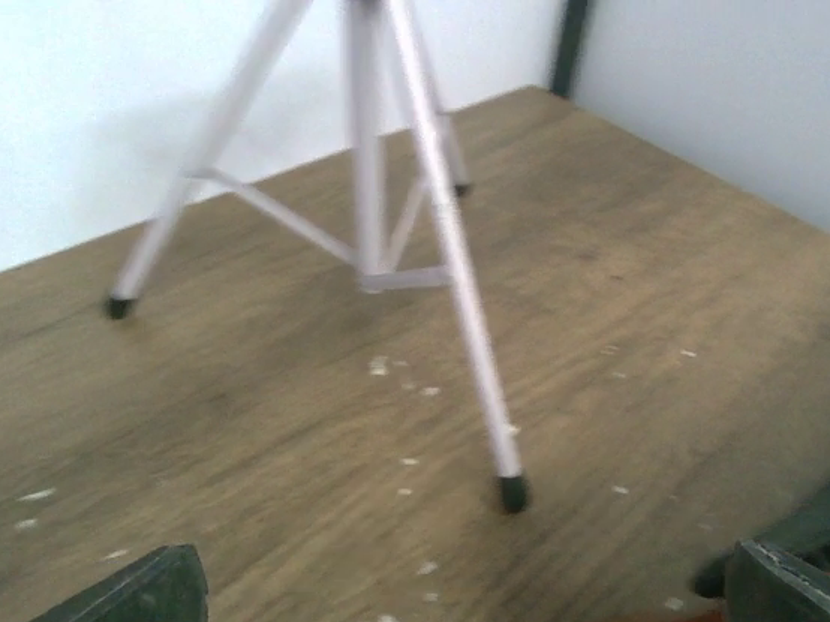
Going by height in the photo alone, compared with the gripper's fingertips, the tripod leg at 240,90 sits higher.
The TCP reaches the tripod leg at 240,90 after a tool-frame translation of 13.0 cm to the left, 7.4 cm up and 30.4 cm forward.
